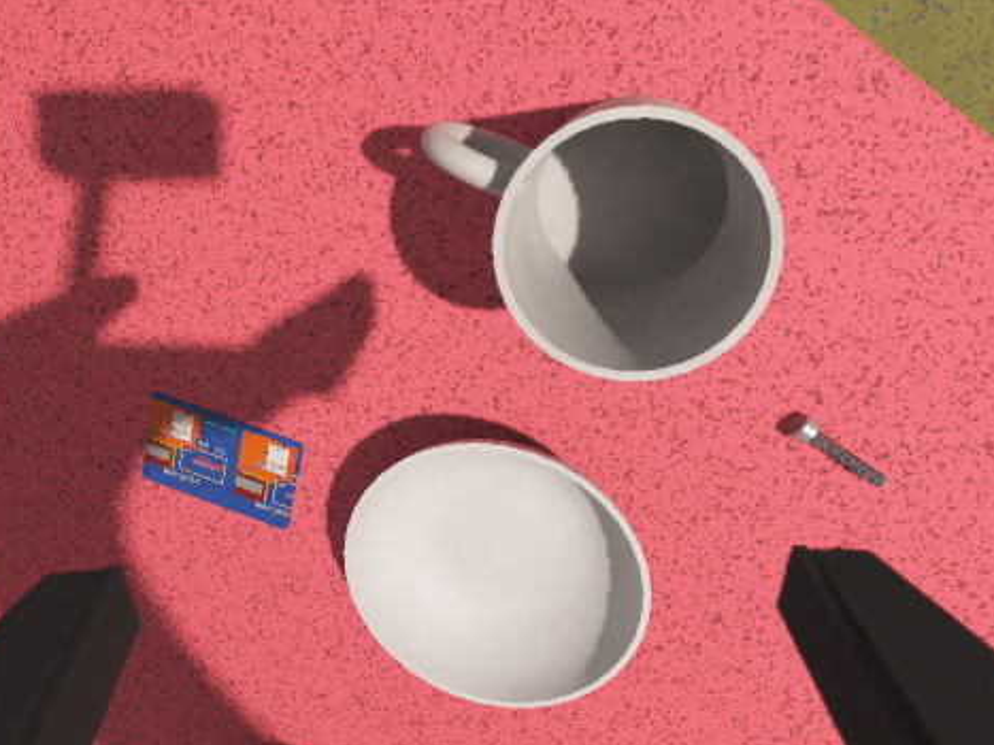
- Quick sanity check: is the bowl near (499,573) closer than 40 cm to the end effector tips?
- yes
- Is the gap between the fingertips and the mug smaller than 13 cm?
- no
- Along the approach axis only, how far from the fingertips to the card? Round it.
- It's 23 cm.
